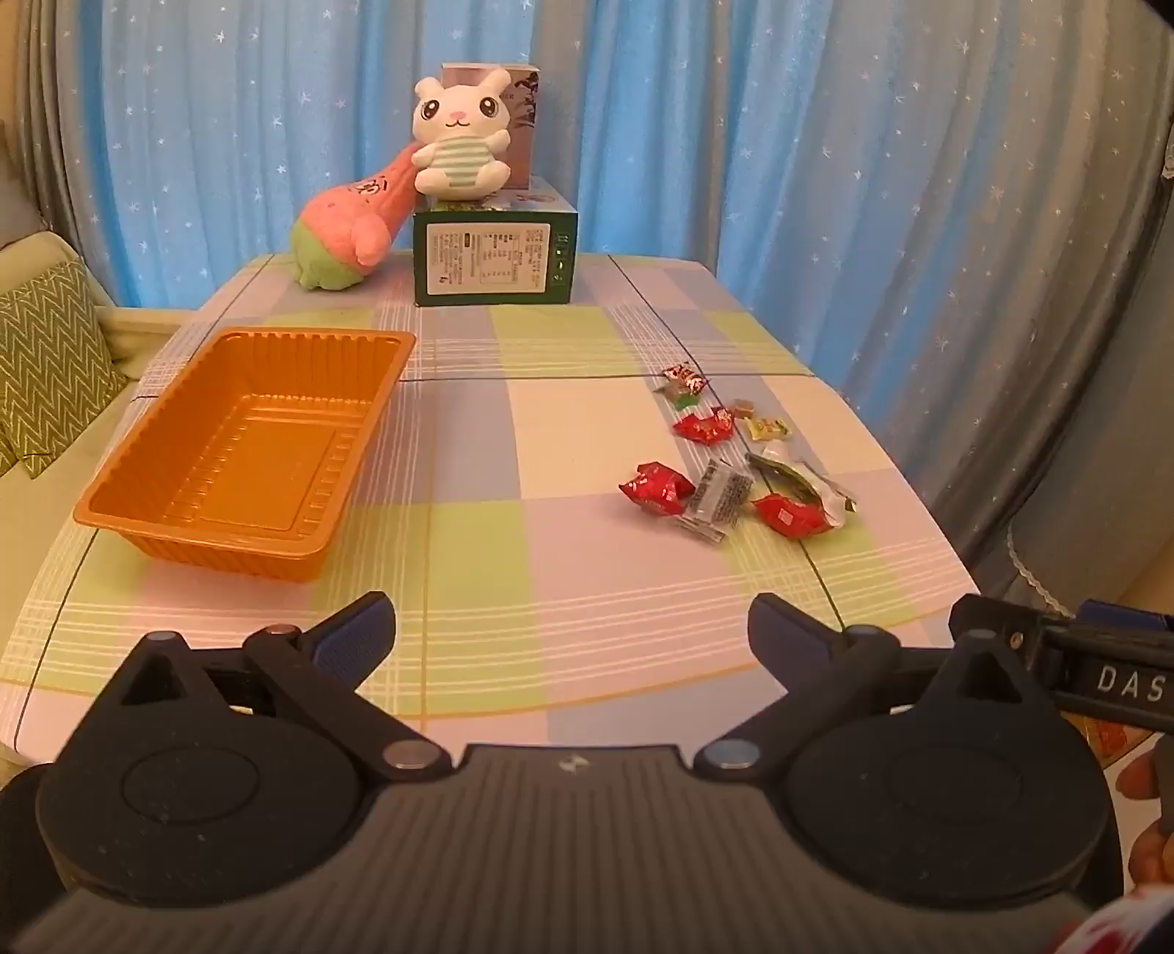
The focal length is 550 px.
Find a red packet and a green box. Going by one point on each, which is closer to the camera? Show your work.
Red packet: pixel (658, 488), depth ≈ 40.4 cm
Green box: pixel (507, 246), depth ≈ 63.7 cm
Depths: 40.4 < 63.7
Answer: red packet
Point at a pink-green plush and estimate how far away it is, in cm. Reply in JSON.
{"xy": [344, 230], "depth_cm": 62.4}
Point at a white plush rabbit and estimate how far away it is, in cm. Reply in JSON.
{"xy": [458, 124], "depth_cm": 56.4}
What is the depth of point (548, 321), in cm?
65.9
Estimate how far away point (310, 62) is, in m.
0.714
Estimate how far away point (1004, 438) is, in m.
1.093
